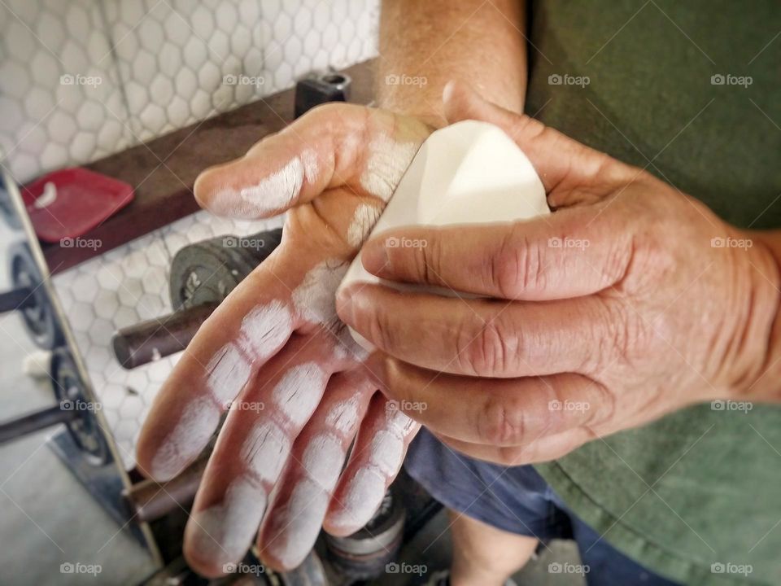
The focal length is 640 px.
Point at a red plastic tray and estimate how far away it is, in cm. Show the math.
Location: (73, 202)
Endpoints: (27, 212), (132, 190)
Apparent size = √((132 - 27)² + (212 - 190)²) = 107 px
Physical size ≈ 13.0 cm
Depth = focal length × physical size / apparent size = 640 × 13.0 / 107 = 77.8 cm
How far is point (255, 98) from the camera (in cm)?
89.8
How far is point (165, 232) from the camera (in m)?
0.841
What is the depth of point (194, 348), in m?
0.741
